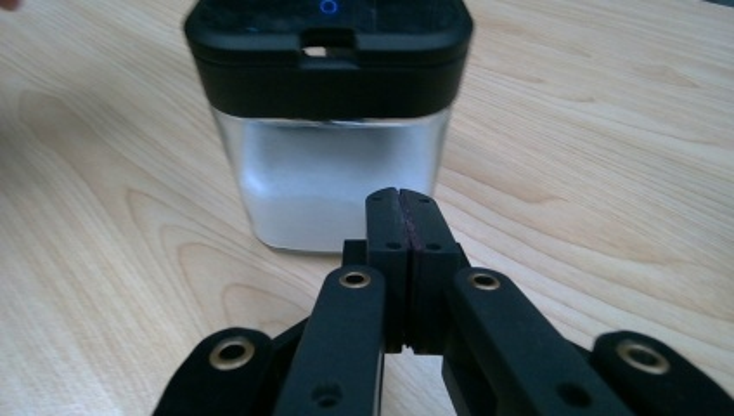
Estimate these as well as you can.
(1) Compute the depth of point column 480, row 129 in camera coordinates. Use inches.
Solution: 8.2 in
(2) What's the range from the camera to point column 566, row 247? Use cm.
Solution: 15.5 cm
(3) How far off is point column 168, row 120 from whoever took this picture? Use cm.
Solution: 20.9 cm
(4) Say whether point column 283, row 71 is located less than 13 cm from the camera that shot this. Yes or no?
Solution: Yes
